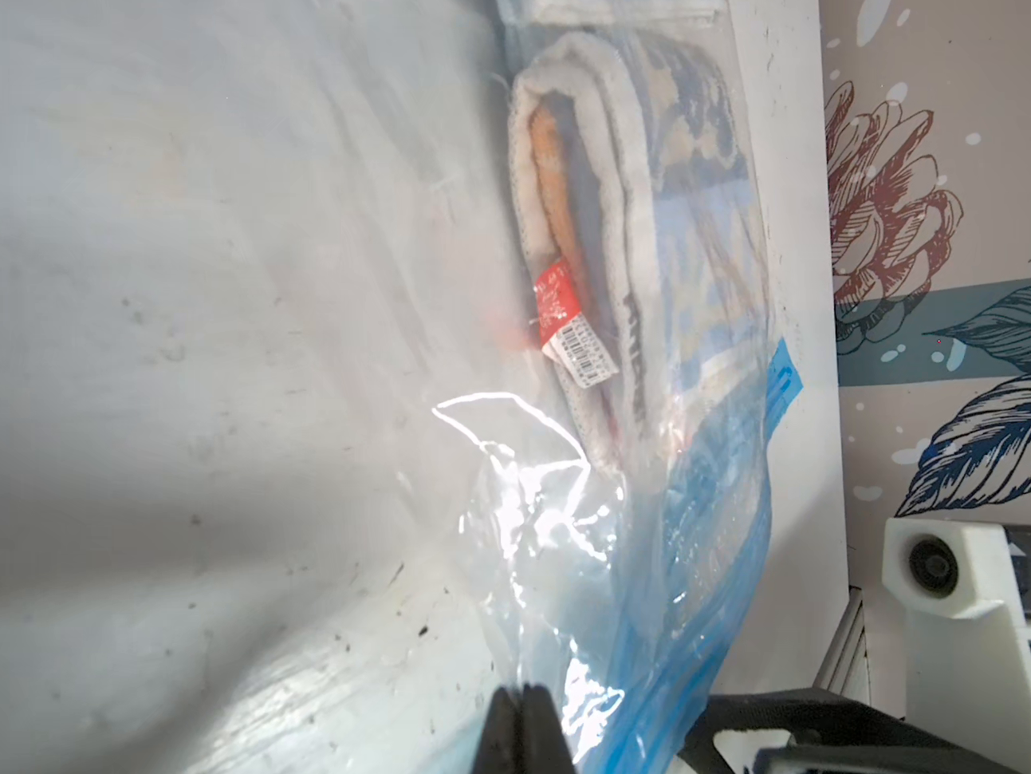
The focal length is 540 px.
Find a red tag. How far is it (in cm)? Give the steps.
Pixel: (564, 310)
Endpoints: (540, 275), (592, 385)
Span in the image = √((592 - 540)² + (385 - 275)²) = 122 px
Real span ≈ 3.7 cm
Depth = focal length · real span / span in the image = 540 · 3.7 / 122 = 16.4 cm
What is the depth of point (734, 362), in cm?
26.4
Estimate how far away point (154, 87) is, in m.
0.09
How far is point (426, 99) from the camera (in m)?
0.13
